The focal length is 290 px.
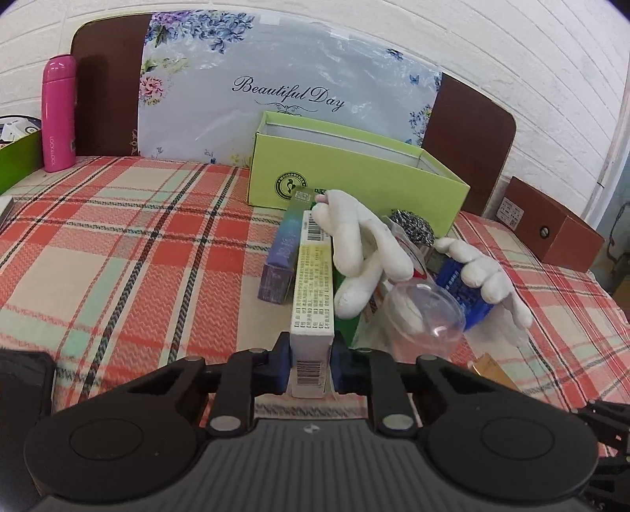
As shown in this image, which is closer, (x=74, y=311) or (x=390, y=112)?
(x=74, y=311)

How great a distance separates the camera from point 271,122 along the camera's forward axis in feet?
1.340

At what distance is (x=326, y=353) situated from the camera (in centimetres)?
12.3

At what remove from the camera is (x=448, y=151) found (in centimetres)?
46.9

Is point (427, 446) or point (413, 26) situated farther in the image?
point (413, 26)

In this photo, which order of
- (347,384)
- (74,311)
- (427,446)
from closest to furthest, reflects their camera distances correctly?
(427,446), (347,384), (74,311)

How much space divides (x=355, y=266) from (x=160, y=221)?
0.718ft

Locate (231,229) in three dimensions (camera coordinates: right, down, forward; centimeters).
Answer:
(-8.1, -3.8, 28.9)

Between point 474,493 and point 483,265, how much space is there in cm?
23.1

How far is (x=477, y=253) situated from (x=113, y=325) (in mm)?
307

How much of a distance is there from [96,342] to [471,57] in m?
0.657

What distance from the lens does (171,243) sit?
0.819 feet

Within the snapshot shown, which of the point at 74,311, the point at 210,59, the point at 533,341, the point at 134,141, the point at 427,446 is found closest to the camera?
the point at 427,446

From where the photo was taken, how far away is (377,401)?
2.76 inches

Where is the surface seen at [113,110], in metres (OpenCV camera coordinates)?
(-0.327, -0.260, 0.351)

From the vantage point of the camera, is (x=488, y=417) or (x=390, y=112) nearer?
(x=488, y=417)

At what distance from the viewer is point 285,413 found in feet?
0.507

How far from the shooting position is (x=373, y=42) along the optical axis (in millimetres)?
351

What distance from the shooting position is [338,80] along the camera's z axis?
38.2 centimetres

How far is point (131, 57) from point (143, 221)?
30.5cm

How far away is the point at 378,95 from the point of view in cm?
40.0

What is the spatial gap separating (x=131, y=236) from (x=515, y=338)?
0.413 metres

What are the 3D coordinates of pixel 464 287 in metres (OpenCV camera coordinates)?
(0.136, 0.018, 0.234)
